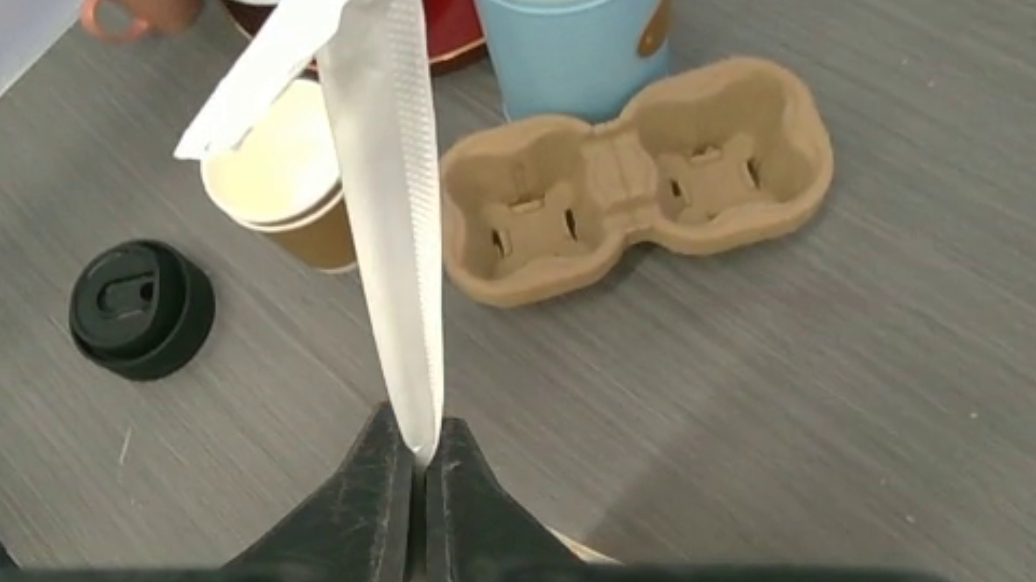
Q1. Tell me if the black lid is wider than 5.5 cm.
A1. yep

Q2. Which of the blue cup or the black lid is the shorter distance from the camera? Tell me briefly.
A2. The blue cup is closest.

